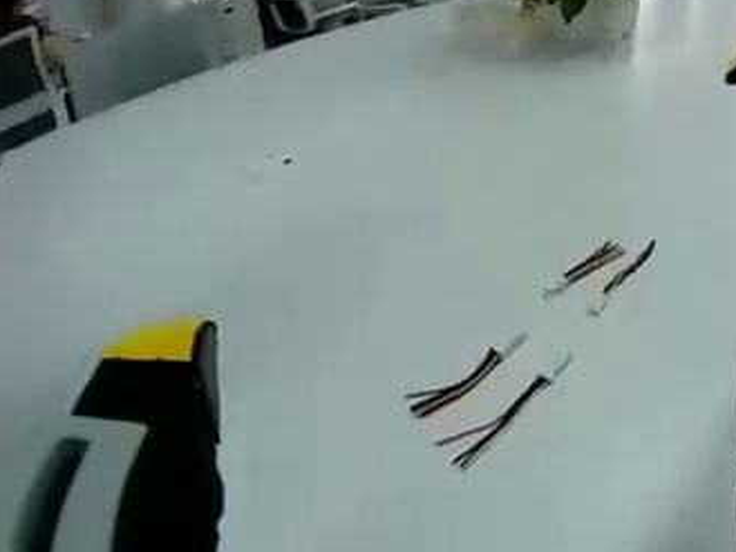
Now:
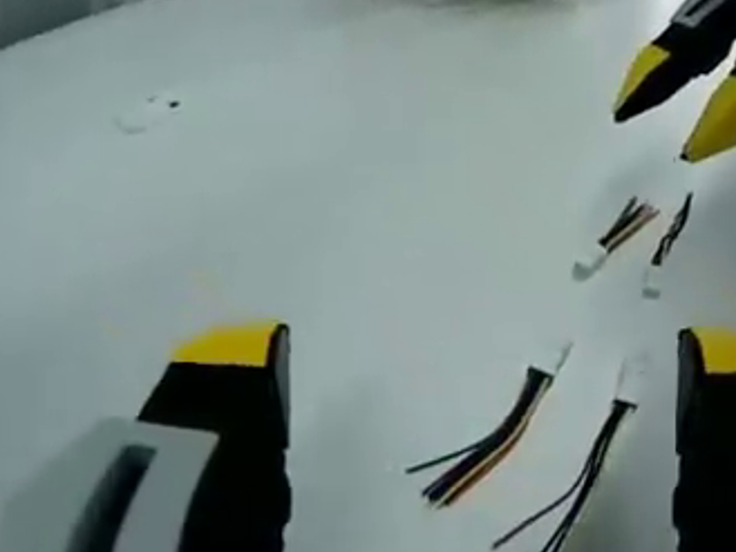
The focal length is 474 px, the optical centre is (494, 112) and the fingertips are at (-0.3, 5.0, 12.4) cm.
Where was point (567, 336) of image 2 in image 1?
[524, 334]
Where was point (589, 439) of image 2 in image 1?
[513, 398]
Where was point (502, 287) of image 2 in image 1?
[492, 299]
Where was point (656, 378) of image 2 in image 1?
[574, 370]
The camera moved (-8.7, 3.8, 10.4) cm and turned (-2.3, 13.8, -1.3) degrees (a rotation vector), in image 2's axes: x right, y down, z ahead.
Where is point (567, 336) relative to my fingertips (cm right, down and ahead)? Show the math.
In image 1: (524, 334)
Lens distortion: noticeable, but triangulation still works here
With the camera's turn undone = (524, 334) rotated by (2.3, -13.8, 1.3) degrees = (405, 314)
Shift in x = 405 − 567 = -162 px
Pixels from centre = 405 − 494 = -89 px
Depth = (focal length × move right − pixels from centre × move ahead) ÷ shift = (474 × (-8.7) − (-89) × 10.4) ÷ (-162) = (-4123.8 − (-925.6)) ÷ (-162) = -3198.2 ÷ (-162) = 19.7 cm
Right of the camera ≈ 3.3 cm
Down from the camera ≈ 10.2 cm
From the fingertips = (right, down, depth) − fingertips = (3.3, 10.2, 19.7) − (-0.3, 5.0, 12.4) = (3.6, 5.2, 7.3) cm
Is that point where the fingertips would close? no
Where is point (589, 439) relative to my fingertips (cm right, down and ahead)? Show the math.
In image 1: (513, 398)
Lens distortion: too large to triangulate
Depth by eye ≈ 14.2 cm
Right of the camera ≈ 3.5 cm
Down from the camera ≈ 12.1 cm
From the fingertips = (right, down, depth) − fingertips = (3.5, 12.1, 14.2) − (-0.3, 5.0, 12.4) = (3.8, 7.1, 1.8) cm
Is that point where the fingertips would close? no
